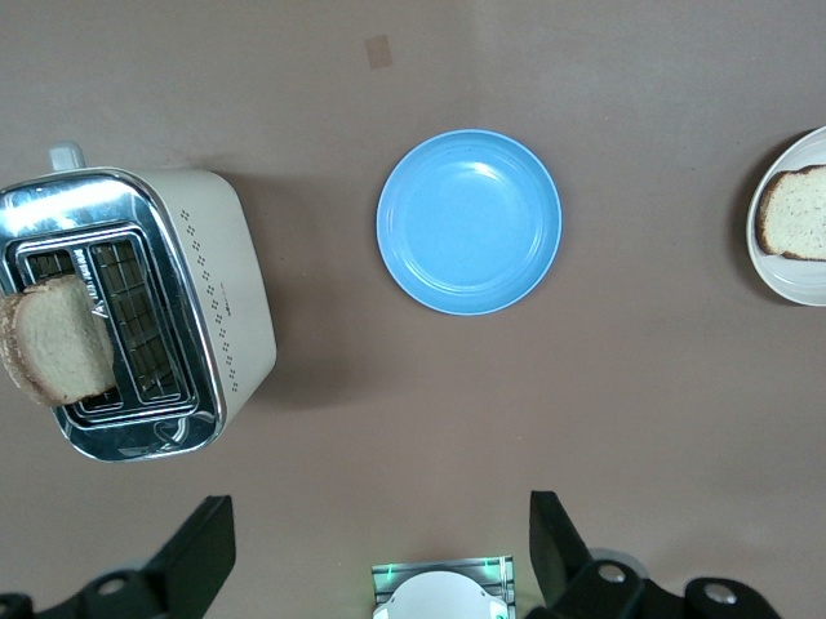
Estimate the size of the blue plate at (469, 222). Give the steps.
Real span ≈ 19.6 cm
Edges: (469, 130), (469, 314)
Apparent span = 314 − 130 = 184 px
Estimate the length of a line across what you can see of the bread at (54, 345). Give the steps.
Real span ≈ 9.7 cm
Edges: (32, 285), (74, 401)
Apparent span = √((74 − 32)² + (401 − 285)²) = 123 px
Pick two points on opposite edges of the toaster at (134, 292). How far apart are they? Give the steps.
Real span ≈ 24.5 cm
Edges: (98, 167), (180, 452)
Apparent span = √((180 − 98)² + (452 − 167)²) = 297 px
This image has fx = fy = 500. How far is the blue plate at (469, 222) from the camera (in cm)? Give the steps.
Distance from the camera = focal length × real span / apparent span = 500 × 19.6 / 184 = 53.3 cm
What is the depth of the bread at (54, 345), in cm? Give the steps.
Distance from the camera = focal length × real span / apparent span = 500 × 9.7 / 123 = 39.4 cm
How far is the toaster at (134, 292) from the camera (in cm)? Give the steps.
Distance from the camera = focal length × real span / apparent span = 500 × 24.5 / 297 = 41.2 cm
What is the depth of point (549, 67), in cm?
51.3
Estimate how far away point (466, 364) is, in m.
0.604
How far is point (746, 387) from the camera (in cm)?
60.7
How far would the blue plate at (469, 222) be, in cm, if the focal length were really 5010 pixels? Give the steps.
Distance from the camera = focal length × real span / apparent span = 5010 × 19.6 / 184 = 533.7 cm
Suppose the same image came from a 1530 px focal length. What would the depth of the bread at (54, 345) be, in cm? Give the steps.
Distance from the camera = focal length × real span / apparent span = 1530 × 9.7 / 123 = 120.7 cm
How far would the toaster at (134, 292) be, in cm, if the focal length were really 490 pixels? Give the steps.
Distance from the camera = focal length × real span / apparent span = 490 × 24.5 / 297 = 40.4 cm
